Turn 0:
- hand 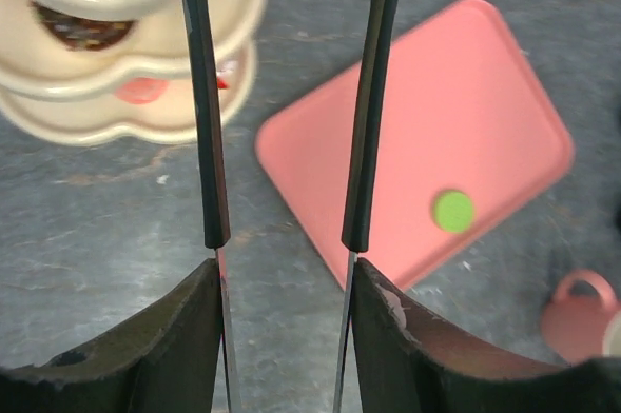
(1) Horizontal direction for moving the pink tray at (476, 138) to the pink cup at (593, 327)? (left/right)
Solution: right
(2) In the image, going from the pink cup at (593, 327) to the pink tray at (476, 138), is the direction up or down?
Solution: up
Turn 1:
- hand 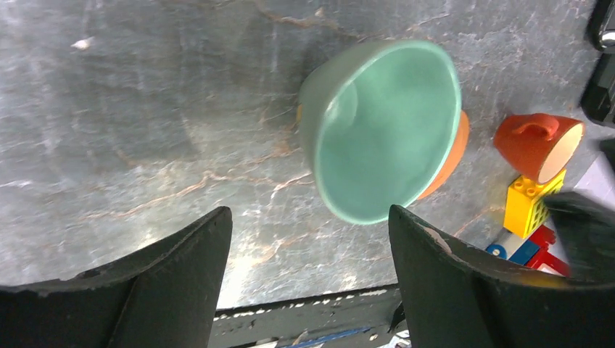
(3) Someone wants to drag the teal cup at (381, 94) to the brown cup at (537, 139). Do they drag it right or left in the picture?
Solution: right
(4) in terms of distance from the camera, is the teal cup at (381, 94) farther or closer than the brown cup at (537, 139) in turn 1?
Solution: closer
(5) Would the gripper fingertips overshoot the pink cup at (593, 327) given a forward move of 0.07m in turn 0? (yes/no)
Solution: no
